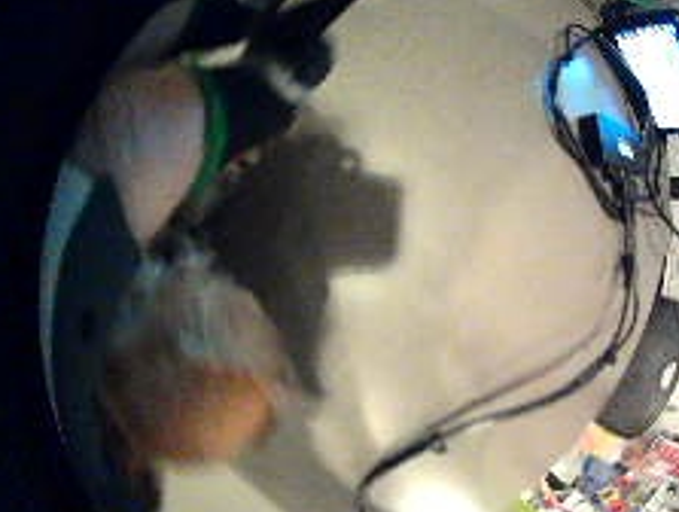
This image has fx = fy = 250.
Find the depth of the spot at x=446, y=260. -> 3.9 in or so.
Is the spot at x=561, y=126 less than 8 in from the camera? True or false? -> True.
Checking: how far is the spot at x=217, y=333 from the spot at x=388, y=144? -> roughly 4.0 in
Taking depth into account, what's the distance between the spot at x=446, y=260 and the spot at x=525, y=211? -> 2.1 in or so.
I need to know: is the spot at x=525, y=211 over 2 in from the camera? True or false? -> True.
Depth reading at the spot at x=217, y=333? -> Close to 3.8 in.
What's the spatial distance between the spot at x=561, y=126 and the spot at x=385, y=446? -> That's roughly 8.4 in.
